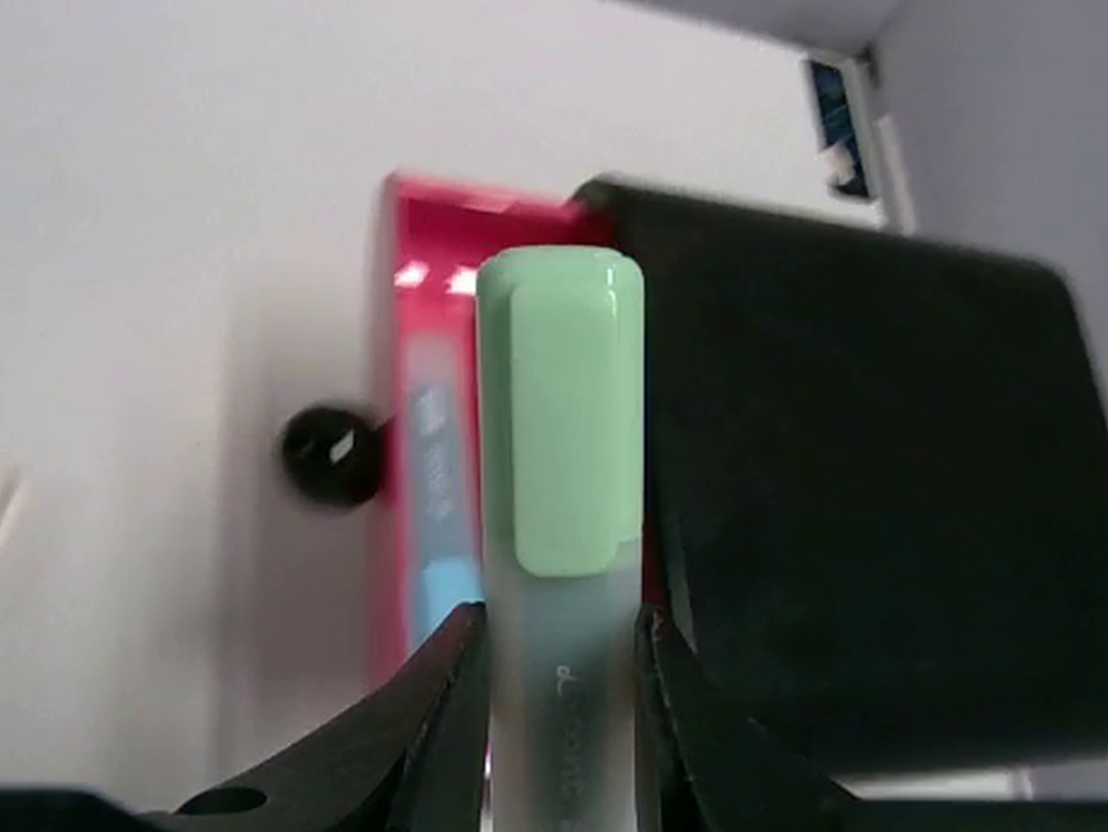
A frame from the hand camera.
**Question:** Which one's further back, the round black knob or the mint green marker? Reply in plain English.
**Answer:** I'd go with the round black knob.

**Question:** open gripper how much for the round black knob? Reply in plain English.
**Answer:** I'd estimate 2.7 centimeters.

